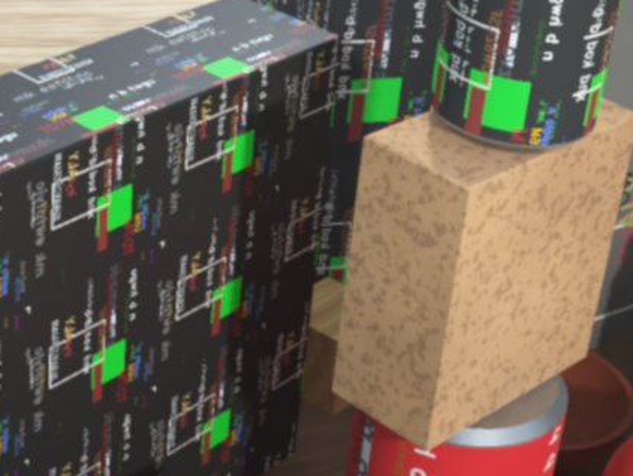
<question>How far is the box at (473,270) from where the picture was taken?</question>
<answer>496 millimetres</answer>
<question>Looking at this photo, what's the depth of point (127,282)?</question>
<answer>552 millimetres</answer>
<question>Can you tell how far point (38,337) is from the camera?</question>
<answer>525 millimetres</answer>
